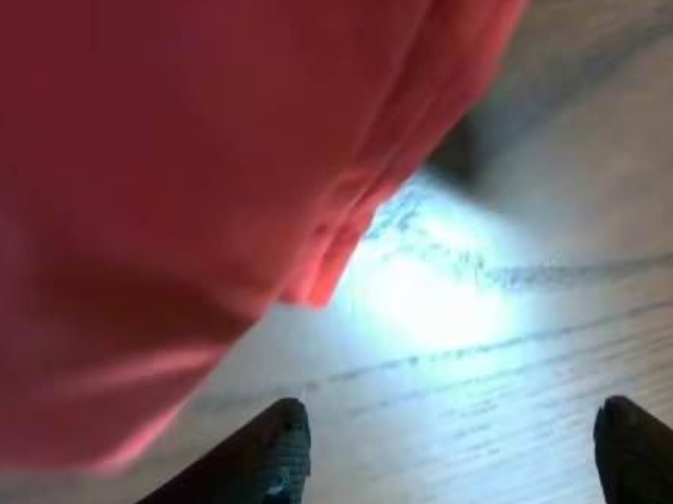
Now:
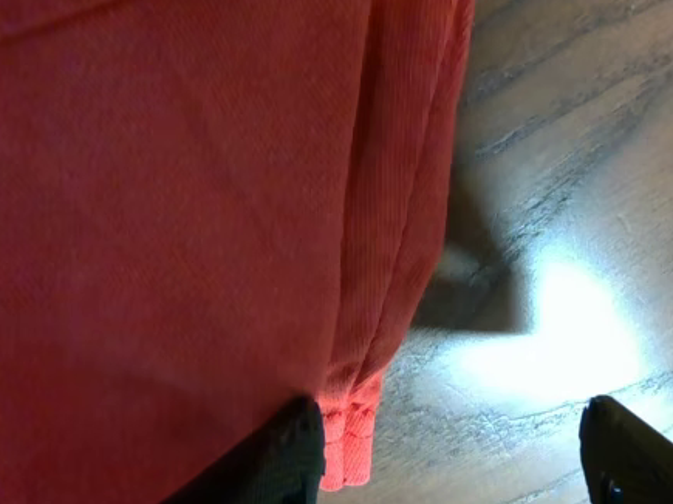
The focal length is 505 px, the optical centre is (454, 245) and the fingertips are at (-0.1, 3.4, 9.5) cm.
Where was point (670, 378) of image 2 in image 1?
[631, 268]
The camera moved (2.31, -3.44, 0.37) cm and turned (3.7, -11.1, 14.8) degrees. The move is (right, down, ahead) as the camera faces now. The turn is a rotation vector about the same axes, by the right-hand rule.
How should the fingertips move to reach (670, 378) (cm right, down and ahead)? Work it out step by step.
Match in image 1: (631, 268)
Lens distortion: small
Corrected for the turn = (631, 268) rotated by (-3.7, 11.1, -14.8) degrees = (754, 240)
Parallax in y = 240 - 378 = -138 px
Pixels from centre = 240 - 245 = -5 px
Depth = (focal length · move down - pixels from centre · move ahead) / parallax = (505 · (-3.44) - (-5) · 0.37) / (-138) = (-1737.2 - (-1.85)) / (-138) = -1735.35 / (-138) = 12.6 cm
Right of the camera = (x - centre x) · depth / focal length = (670 - 454) · 12.6 / 505 = 5.4 cm
Down from the camera = (y - centre y) · depth / focal length = (378 - 245) · 12.6 / 505 = 3.3 cm
Offset = (right, down, depth) - fingertips = (5.4, 3.3, 12.6) - (-0.1, 3.4, 9.5) = (5.5, -0.1, 3.1) cm
If I closed now, would that point be between the fingertips? no
